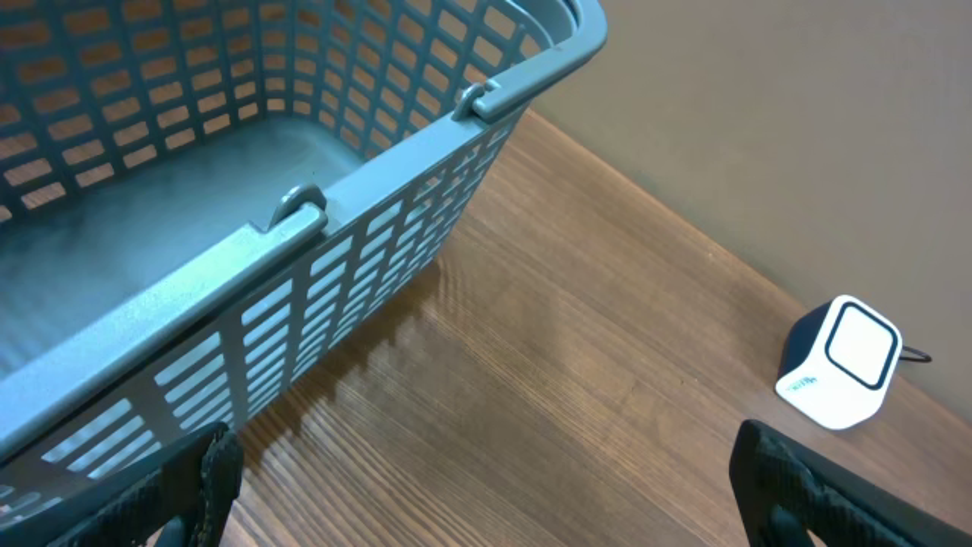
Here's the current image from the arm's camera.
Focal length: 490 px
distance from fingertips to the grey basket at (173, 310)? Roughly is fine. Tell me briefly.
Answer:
9 centimeters.
